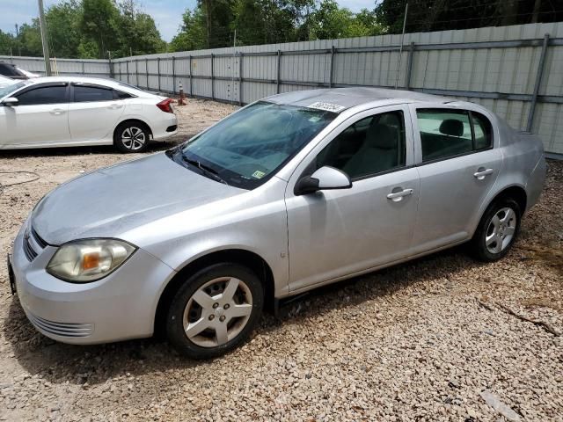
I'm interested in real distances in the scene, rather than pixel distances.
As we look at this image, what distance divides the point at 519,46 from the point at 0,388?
9572mm

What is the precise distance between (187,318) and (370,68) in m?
10.8

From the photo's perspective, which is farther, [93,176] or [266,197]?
[93,176]

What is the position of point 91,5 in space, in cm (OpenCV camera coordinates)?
(-2561, -2763, 6222)

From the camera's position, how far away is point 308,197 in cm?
297

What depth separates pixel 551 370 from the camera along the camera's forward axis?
2850 mm

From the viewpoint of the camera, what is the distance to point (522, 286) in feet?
13.0

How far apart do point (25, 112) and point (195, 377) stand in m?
7.27

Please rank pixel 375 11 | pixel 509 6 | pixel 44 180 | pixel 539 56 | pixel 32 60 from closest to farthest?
pixel 44 180, pixel 539 56, pixel 509 6, pixel 375 11, pixel 32 60

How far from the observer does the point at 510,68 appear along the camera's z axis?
8.95 meters

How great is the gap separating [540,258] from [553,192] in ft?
9.35

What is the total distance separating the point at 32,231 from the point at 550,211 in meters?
5.82

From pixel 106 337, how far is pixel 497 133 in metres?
3.57

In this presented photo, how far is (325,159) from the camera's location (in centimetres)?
312

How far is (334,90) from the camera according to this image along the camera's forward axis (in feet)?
13.5

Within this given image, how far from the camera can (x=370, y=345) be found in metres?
3.07

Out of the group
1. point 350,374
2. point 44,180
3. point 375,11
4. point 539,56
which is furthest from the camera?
point 375,11

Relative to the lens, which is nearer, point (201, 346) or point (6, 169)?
point (201, 346)

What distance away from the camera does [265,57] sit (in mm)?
17266

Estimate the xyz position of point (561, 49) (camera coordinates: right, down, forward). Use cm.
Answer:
(494, -285, 816)

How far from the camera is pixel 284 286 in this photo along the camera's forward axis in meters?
3.03

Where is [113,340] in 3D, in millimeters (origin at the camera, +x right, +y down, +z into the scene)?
(-942, 730, 2602)

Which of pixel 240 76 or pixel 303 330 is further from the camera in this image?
pixel 240 76
